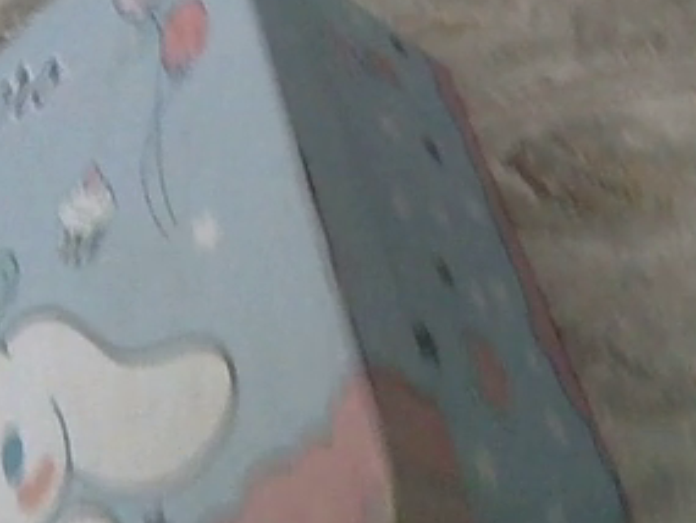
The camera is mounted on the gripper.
Seen from the camera, the spot at <299, 262> lies at a depth of 0.132m.
Looking through the camera, the spot at <159, 113> is about 0.158m away.
The spot at <228, 74> sits 0.150m from the camera.
The nearer to the camera, of the spot at <633, 111> and the spot at <203, 265>, is the spot at <203, 265>.
The camera's distance to the spot at <74, 426> comes out to 0.153m.
